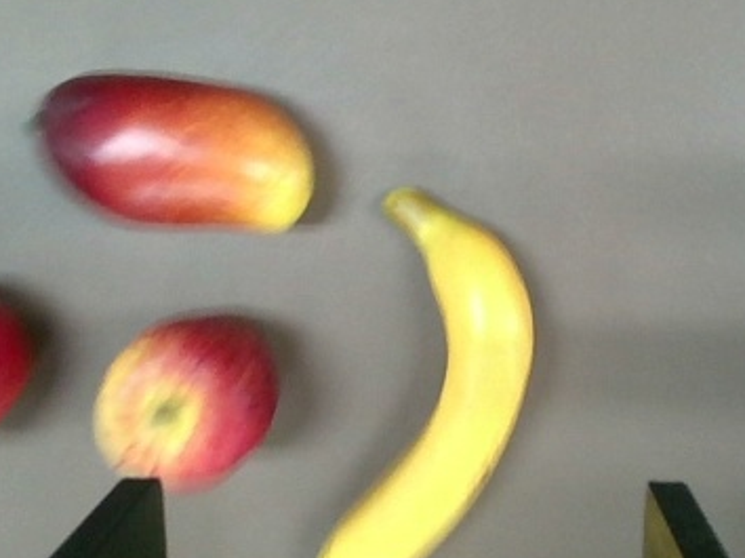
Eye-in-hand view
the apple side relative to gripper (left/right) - left
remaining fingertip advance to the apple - 16.3 centimeters
